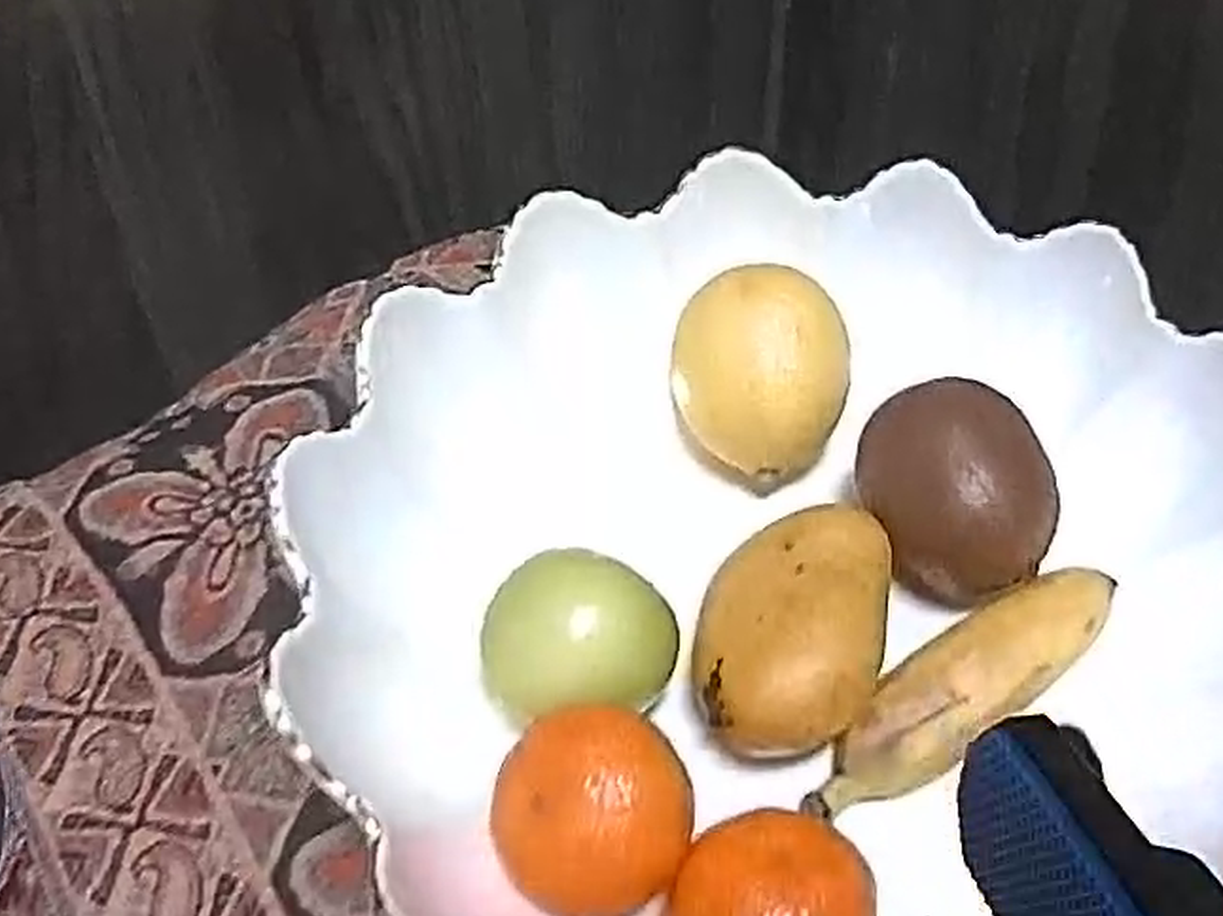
A string stretched from the white scalloped bowl at (x=510, y=426) to the pale yellow fruit at (x=762, y=349) would measure 0.075 m.
The 3D distance between the green fruit at (x=572, y=631) and the brown fruit at (x=951, y=468) comes to 0.110 m.
Width-wise, the pale yellow fruit at (x=762, y=349) comes in at 0.052 m.
From the lens, the brown fruit at (x=951, y=468) is about 0.289 m away.
